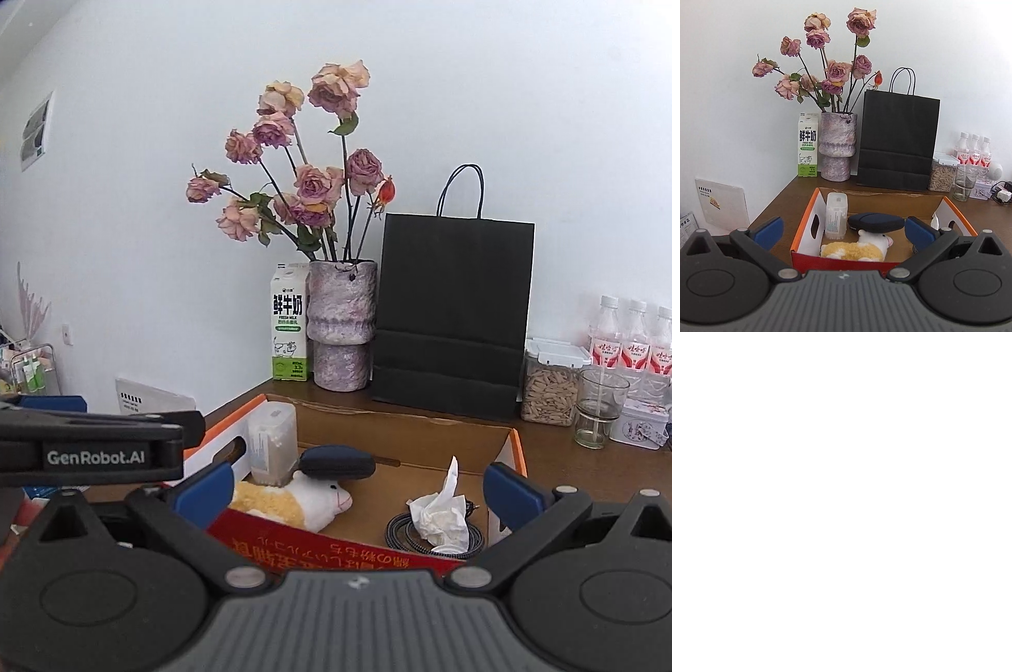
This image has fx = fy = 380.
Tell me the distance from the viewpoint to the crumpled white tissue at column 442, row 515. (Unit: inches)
Approx. 12.6 inches.
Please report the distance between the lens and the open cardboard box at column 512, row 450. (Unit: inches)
Approx. 14.8 inches.
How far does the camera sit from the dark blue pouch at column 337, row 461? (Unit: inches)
Approx. 13.7 inches.
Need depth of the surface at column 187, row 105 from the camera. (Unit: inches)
Approx. 34.6 inches.
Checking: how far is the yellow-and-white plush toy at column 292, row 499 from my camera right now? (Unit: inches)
Approx. 12.6 inches.
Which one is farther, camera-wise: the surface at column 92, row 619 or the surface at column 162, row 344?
The surface at column 162, row 344.
